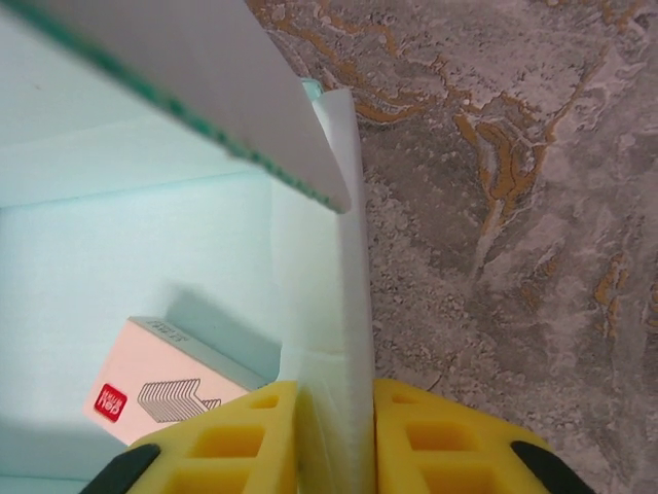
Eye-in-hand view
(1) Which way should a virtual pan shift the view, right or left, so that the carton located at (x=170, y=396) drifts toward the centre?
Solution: Left.
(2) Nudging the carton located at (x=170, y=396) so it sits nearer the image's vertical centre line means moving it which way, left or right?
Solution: Right.
